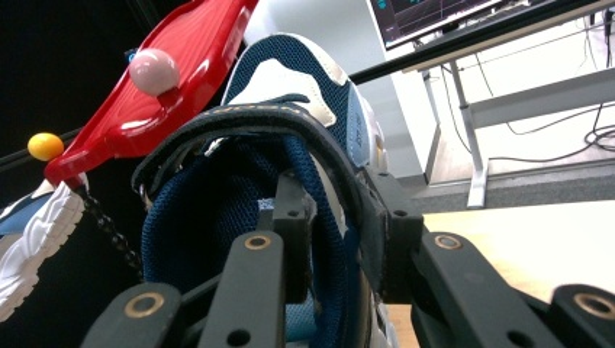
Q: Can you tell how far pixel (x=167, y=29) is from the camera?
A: 455 millimetres
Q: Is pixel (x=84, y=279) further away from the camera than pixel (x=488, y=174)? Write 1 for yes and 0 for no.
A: 0
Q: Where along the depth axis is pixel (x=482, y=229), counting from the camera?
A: 443 millimetres
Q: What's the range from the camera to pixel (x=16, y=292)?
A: 375 millimetres
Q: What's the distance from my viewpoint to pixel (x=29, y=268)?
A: 384 millimetres
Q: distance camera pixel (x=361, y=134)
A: 153 millimetres
